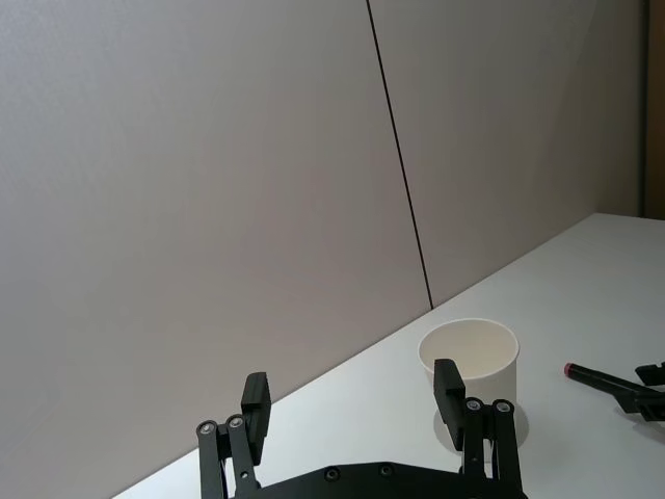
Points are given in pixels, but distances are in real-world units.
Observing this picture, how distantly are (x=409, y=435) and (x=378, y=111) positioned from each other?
38.4 centimetres

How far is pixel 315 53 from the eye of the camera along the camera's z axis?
1.550 ft

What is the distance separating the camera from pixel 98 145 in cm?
38.7

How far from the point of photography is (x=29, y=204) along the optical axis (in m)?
0.369

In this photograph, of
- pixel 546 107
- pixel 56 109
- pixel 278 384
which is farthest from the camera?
pixel 546 107

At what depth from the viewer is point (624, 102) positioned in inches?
30.08

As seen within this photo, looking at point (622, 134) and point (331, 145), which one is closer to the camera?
point (331, 145)

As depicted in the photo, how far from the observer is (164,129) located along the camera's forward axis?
1.352ft

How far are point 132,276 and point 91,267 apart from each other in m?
0.038

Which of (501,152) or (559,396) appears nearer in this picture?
(559,396)

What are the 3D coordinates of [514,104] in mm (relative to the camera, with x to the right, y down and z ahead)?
(282, -217, 635)

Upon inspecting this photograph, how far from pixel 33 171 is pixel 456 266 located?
1.806 ft

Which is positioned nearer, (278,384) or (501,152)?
(278,384)

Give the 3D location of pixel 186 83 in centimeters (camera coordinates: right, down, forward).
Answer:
(-15.0, -16.2, 41.4)

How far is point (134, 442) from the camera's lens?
1.481ft

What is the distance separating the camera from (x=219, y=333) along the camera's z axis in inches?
18.80

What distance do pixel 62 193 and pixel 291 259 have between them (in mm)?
246

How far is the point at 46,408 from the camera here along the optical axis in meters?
0.405

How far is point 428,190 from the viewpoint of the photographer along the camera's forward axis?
589 mm

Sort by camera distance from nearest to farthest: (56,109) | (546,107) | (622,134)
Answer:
(56,109) < (546,107) < (622,134)

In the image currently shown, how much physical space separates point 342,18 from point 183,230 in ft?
1.007

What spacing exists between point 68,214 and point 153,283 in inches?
4.09

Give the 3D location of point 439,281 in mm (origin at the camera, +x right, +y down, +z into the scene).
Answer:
(161, 59, 631)
